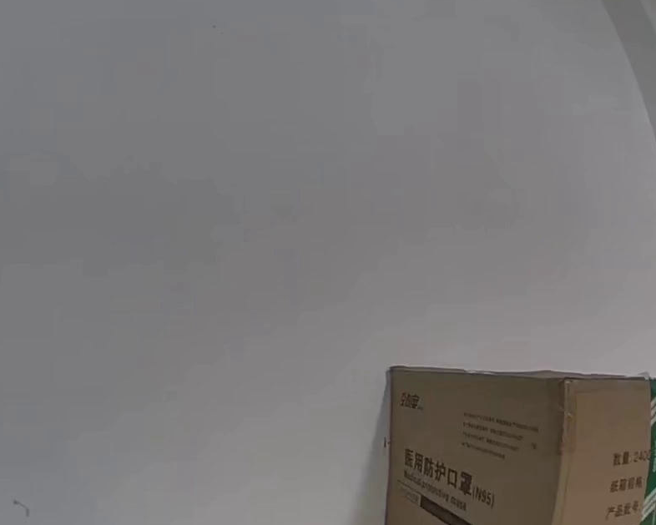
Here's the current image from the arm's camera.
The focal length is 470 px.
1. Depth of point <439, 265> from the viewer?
about 127.3 cm
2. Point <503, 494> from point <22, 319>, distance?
about 106.3 cm
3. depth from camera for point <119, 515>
about 90.1 cm
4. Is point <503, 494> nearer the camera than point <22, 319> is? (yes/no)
yes
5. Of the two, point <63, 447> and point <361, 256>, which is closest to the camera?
point <63, 447>
